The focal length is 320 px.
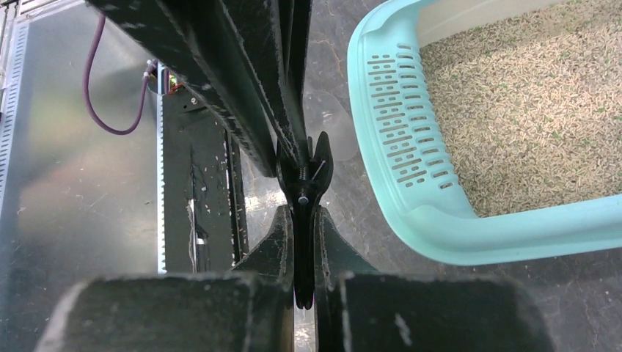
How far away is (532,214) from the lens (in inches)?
10.55

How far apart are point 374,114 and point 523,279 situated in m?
0.26

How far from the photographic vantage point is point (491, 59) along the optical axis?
0.43 metres

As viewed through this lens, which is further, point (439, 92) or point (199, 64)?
point (439, 92)

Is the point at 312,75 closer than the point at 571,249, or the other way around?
the point at 571,249

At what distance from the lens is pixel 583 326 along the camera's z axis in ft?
1.11

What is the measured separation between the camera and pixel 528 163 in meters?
0.39

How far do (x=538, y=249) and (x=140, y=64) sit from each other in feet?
2.24

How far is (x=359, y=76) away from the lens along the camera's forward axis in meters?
0.37

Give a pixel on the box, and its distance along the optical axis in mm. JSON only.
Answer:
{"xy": [455, 235], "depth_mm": 289}

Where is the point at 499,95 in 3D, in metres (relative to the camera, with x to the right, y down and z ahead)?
(0.253, -0.108, 0.419)

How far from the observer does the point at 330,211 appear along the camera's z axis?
441 millimetres

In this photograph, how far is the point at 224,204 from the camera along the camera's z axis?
48.2 centimetres

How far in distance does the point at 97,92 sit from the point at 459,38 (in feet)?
2.14

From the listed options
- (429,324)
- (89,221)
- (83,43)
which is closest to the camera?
(429,324)

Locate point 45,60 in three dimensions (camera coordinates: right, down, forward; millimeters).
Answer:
(-572, -252, 678)

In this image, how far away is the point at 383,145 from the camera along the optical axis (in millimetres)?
334

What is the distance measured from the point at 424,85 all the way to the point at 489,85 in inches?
5.18
